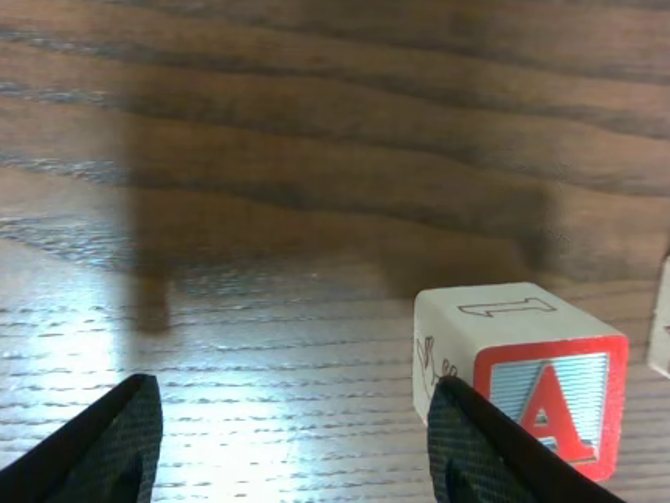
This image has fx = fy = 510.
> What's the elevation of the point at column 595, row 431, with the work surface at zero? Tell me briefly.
Its height is 3.0 centimetres.
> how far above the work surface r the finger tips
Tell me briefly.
The tips are 2.0 centimetres up.
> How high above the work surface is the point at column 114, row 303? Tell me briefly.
It's 0.0 centimetres up.
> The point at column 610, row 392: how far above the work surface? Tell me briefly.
Its height is 2.9 centimetres.
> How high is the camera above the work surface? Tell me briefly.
The camera is at 10.6 centimetres.
